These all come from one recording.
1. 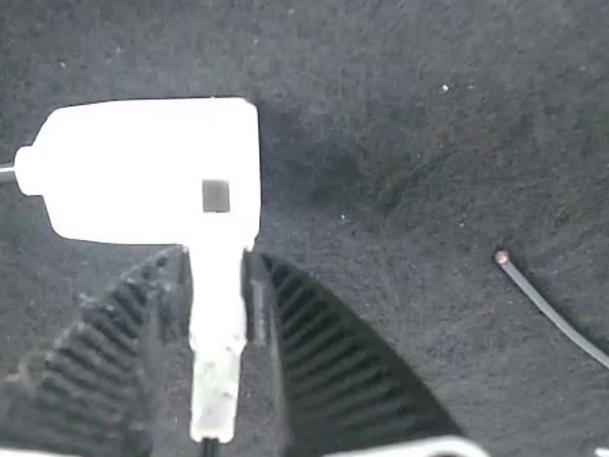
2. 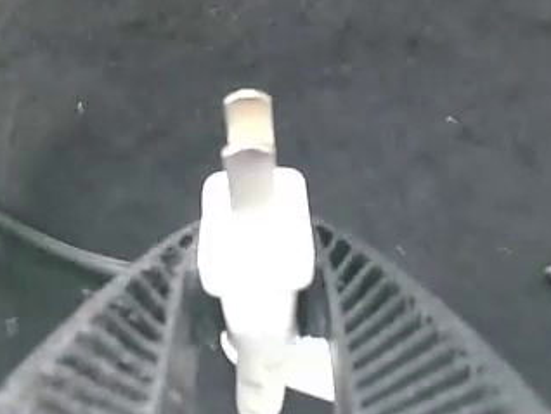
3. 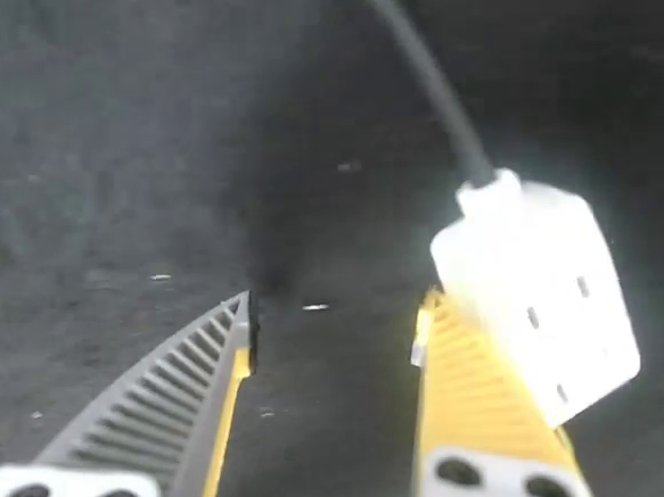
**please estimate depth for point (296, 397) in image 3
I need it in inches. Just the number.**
6.2

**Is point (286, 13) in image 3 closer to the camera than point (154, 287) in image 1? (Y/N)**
Y.

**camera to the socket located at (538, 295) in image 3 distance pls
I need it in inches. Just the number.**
4.0

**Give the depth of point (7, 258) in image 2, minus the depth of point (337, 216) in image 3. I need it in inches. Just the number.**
3.6

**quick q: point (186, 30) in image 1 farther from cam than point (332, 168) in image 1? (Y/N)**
N.

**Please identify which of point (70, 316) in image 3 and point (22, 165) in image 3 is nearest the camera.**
point (22, 165) in image 3

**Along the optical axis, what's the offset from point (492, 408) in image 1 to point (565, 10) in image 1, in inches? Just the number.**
-3.2

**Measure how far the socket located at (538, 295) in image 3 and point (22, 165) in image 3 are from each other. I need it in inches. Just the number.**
4.3

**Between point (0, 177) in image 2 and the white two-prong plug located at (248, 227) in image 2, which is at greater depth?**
point (0, 177) in image 2

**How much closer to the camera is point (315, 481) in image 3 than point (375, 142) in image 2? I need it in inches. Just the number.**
1.6

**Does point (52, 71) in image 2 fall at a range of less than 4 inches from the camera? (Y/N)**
N.

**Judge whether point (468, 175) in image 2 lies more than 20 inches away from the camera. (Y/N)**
N.

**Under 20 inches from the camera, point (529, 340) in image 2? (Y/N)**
Y.

